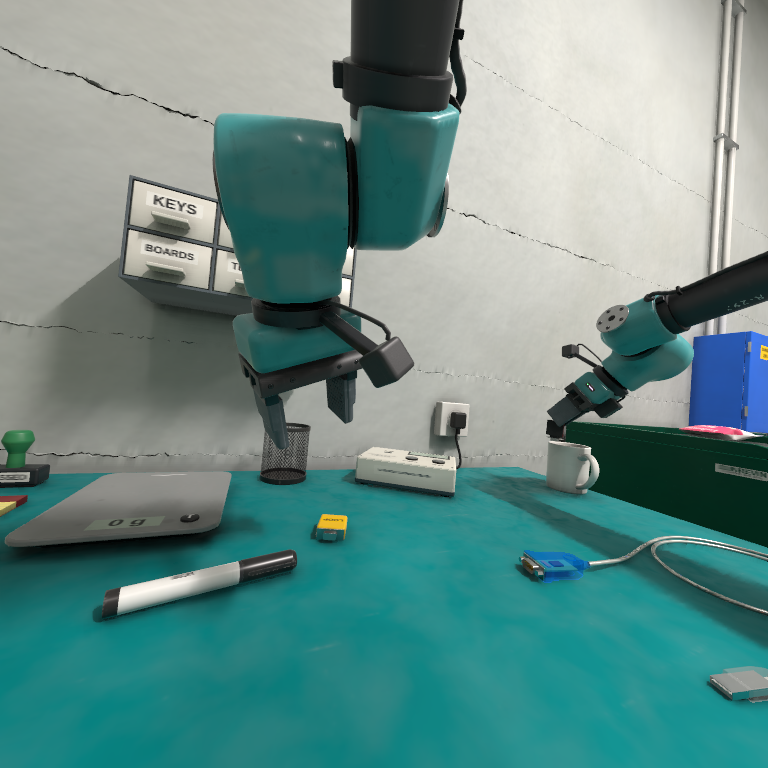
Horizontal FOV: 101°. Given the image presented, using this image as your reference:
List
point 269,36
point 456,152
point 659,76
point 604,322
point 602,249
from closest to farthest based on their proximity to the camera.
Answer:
point 604,322 → point 269,36 → point 456,152 → point 602,249 → point 659,76

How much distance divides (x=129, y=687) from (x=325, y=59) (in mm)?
1019

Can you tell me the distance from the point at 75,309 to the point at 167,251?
0.232 m

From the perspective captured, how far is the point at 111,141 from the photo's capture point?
0.544 meters

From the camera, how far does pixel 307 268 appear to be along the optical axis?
0.688 ft

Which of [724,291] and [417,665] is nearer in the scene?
[417,665]

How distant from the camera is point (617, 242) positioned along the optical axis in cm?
107.3

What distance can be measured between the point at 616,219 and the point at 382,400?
1055mm

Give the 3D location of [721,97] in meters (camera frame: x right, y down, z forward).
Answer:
(1.406, -1.194, 1.300)

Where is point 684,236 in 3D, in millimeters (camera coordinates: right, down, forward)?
(1185, -582, 1230)

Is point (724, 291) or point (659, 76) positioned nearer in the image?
point (724, 291)

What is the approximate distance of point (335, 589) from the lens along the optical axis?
0.269m

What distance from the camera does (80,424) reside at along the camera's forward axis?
53.1cm

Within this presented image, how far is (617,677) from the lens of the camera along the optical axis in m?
0.204

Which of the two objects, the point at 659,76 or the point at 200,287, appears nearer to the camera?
the point at 200,287

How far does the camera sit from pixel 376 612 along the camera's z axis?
24.5 centimetres

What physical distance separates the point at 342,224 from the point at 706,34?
7.174 feet

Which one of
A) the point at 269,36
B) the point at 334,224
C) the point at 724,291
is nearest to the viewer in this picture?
the point at 334,224

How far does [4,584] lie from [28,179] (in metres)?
0.620

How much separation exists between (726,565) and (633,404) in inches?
34.99

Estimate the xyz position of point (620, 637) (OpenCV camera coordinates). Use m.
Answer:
(0.182, 0.196, 0.241)

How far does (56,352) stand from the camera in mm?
518

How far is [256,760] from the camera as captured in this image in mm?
143
